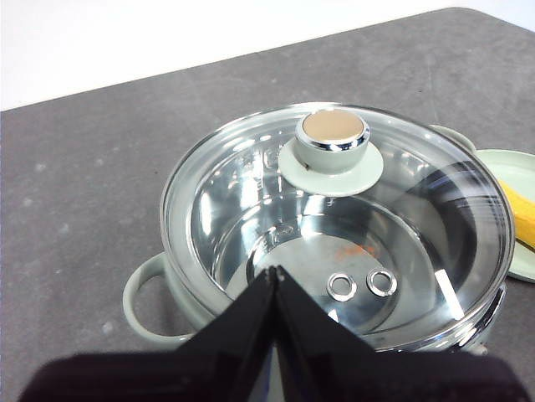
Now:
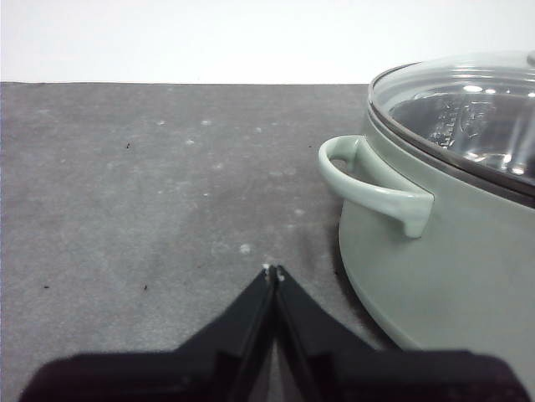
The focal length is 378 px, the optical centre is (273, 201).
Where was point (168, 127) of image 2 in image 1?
[1, 187]
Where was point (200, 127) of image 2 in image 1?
[35, 177]
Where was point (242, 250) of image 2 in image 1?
[105, 331]
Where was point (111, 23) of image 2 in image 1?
out of view
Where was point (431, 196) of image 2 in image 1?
hidden
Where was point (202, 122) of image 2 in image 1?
[36, 168]
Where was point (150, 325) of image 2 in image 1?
out of view
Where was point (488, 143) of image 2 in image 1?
hidden
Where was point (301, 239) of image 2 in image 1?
[159, 298]
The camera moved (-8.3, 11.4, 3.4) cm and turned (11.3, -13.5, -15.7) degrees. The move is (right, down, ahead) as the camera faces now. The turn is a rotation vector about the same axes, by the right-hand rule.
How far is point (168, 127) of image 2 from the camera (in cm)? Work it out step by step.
Match in image 1: (1, 187)
Lens distortion: small
Corrected for the turn = (1, 187) rotated by (-11.3, 13.5, 15.7) degrees = (121, 205)
Parallax in y = 205 - 127 = 78 px
Pixels from centre = 205 - 201 = 4 px
Depth = (focal length · move down - pixels from centre · move ahead) / parallax = (378 · 11.4 - 4 · 3.4) / 78 = (4309.2 - 13.6) / 78 = 4295.6 / 78 = 55.1 cm
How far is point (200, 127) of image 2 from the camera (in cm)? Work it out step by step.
Match in image 1: (35, 177)
Lens distortion: small
Corrected for the turn = (35, 177) rotated by (-11.3, 13.5, 15.7) degrees = (149, 204)
Parallax in y = 204 - 127 = 77 px
Pixels from centre = 204 - 201 = 3 px
Depth = (focal length · move down - pixels from centre · move ahead) / parallax = (378 · 11.4 - 3 · 3.4) / 77 = (4309.2 - 10.2) / 77 = 4299 / 77 = 55.8 cm
